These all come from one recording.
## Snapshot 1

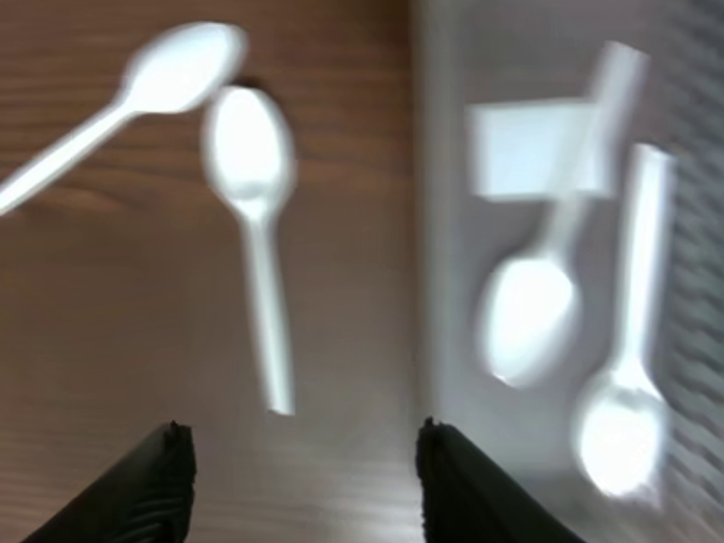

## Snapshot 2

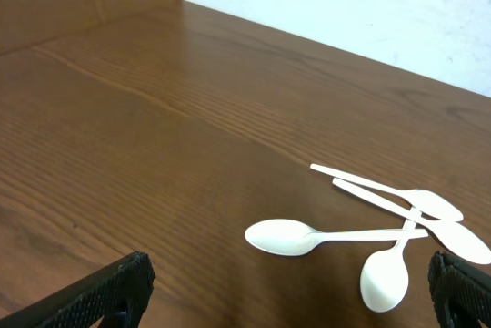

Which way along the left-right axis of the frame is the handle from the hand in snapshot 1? left
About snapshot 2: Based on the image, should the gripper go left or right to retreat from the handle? left
